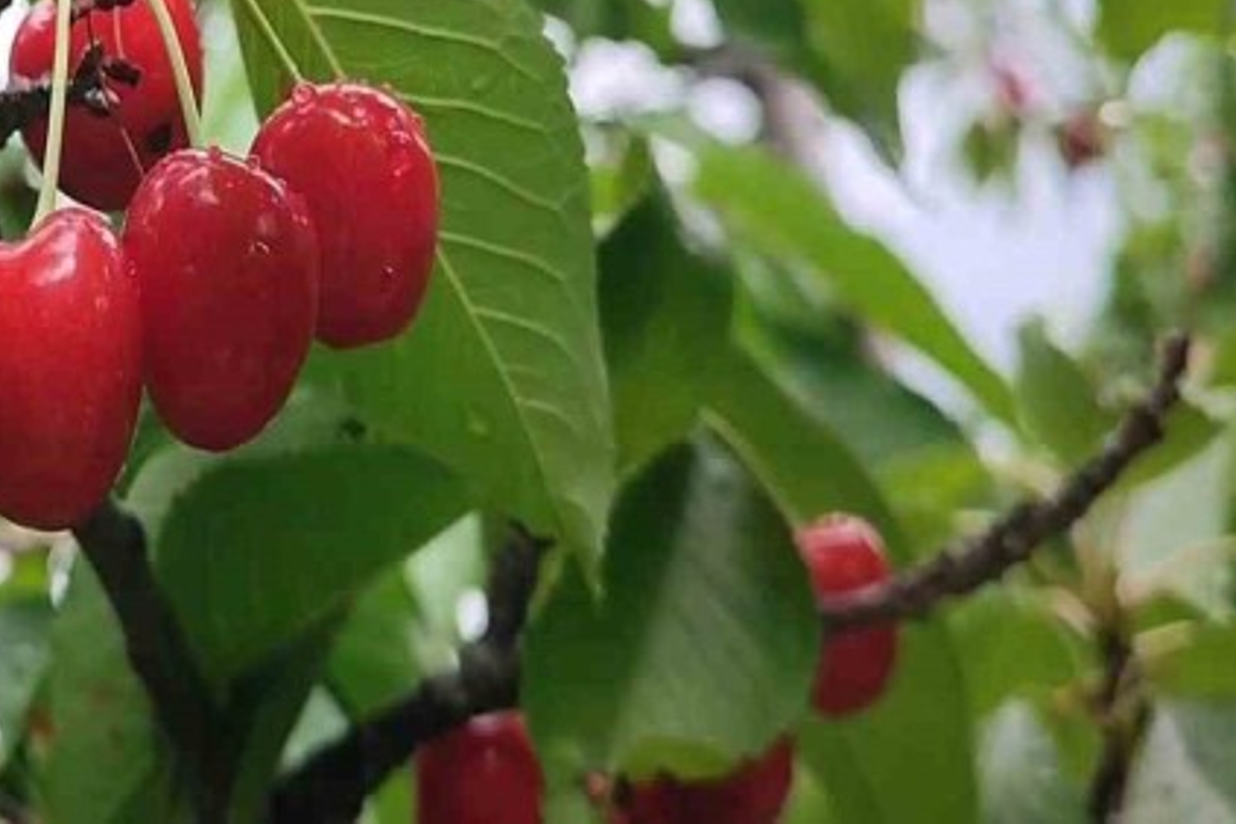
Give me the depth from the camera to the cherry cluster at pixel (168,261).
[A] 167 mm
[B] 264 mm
[B] 264 mm
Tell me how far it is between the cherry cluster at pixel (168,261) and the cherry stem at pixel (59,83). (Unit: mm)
18 mm
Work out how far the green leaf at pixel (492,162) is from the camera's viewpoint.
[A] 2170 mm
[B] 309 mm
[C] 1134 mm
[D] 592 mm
[B] 309 mm
